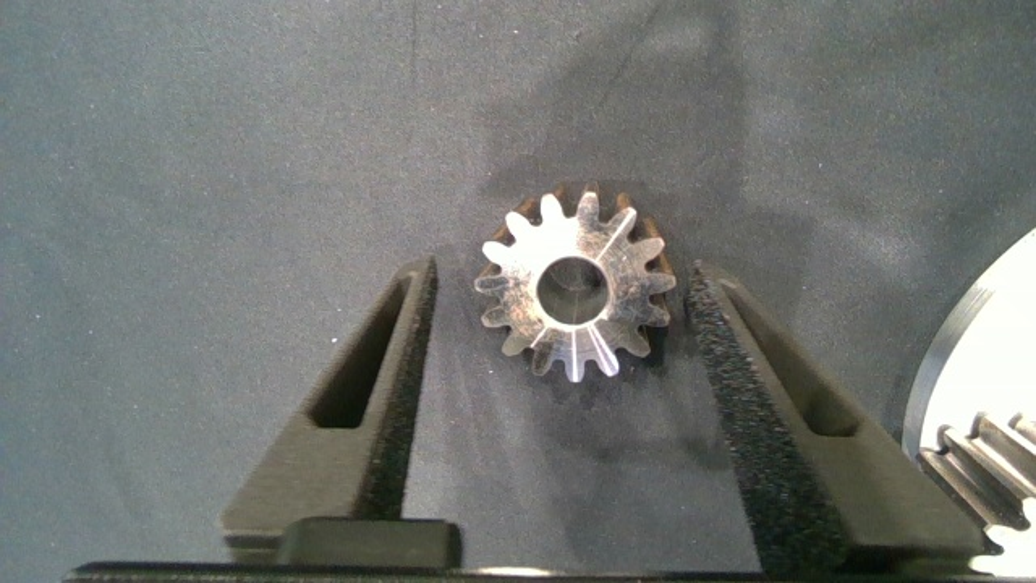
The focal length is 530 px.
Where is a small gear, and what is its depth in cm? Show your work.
Location: (573, 285)
Edges: (555, 194), (592, 360)
Apparent size = √((592 - 555)² + (360 - 194)²) = 170 px
Physical size ≈ 4.0 cm
Depth = focal length · physical size / apparent size = 530 · 4.0 / 170 = 12.5 cm
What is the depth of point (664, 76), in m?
0.121
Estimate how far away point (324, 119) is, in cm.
13.5
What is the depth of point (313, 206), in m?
0.142
